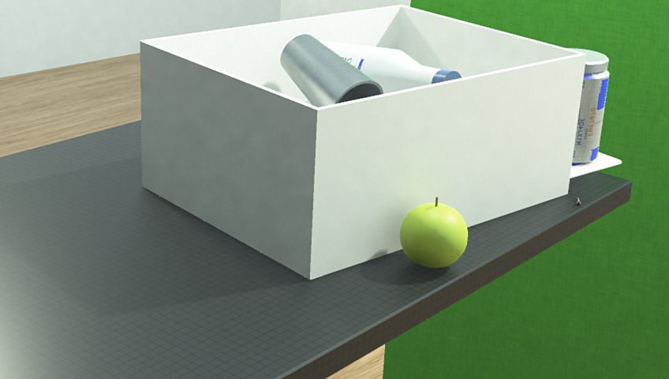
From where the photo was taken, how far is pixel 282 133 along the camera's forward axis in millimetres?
1032

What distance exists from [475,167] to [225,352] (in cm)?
38.3

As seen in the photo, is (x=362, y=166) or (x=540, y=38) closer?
(x=362, y=166)

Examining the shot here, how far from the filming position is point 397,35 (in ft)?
4.758

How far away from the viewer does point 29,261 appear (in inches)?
41.60

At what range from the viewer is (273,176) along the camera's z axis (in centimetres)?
105.8

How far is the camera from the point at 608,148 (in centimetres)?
175.1

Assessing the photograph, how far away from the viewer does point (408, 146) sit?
108.3cm

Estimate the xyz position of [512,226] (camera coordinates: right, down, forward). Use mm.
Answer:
(195, 40, 1199)

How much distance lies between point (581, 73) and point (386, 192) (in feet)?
1.020

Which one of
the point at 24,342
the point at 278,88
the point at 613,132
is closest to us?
the point at 24,342

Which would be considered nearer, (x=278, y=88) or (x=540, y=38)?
(x=278, y=88)

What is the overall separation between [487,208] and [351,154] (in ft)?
0.769

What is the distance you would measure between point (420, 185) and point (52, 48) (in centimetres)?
385.8

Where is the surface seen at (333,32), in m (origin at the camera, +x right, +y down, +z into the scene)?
(-0.001, -0.197, 1.373)

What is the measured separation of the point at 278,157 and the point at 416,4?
37.20 inches

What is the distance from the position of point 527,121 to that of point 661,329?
0.721 m

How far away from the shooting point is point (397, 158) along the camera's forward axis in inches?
42.41

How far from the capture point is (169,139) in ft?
3.900

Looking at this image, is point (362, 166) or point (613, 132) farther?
point (613, 132)

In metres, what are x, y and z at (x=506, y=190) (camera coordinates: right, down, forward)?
(0.191, 0.001, 1.214)

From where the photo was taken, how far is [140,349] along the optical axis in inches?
35.86

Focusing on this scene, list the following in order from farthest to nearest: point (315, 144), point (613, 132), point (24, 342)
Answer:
point (613, 132) → point (315, 144) → point (24, 342)
